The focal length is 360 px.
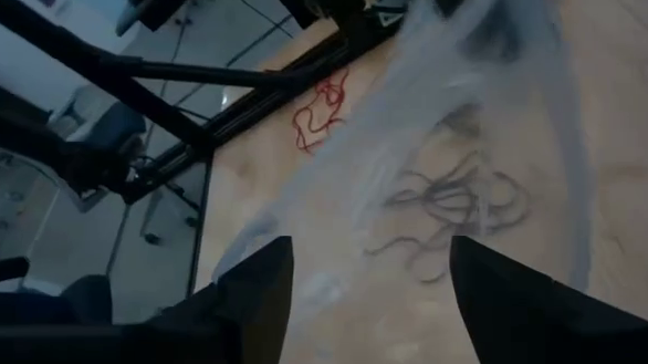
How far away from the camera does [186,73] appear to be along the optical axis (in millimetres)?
570

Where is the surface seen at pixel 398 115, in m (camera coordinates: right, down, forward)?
(0.095, -0.084, 0.455)

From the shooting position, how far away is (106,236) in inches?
100.88

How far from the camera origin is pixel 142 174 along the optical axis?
0.808m

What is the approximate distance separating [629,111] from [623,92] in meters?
0.022

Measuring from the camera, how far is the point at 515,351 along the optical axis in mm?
69

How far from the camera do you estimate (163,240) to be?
206.4 cm

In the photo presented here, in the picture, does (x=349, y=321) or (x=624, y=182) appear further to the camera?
(x=349, y=321)

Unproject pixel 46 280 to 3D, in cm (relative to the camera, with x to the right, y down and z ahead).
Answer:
(-216.3, 77.0, 282.5)

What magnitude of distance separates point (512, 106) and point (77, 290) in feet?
4.790

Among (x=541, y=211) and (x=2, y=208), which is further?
(x=2, y=208)

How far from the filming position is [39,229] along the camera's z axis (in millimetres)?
3551

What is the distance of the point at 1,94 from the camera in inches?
169.18

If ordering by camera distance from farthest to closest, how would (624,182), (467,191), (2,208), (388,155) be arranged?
(2,208), (388,155), (467,191), (624,182)

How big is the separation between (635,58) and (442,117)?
179 mm

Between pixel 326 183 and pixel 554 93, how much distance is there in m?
0.275

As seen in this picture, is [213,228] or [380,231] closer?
[380,231]

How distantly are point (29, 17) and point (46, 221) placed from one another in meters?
3.870

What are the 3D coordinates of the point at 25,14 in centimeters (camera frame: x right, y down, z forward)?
(-38.8, -21.8, 47.9)

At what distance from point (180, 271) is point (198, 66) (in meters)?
1.488

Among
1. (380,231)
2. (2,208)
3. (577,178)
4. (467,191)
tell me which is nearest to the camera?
(577,178)

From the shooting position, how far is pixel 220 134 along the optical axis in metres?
0.694

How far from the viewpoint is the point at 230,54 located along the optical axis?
280.1 centimetres
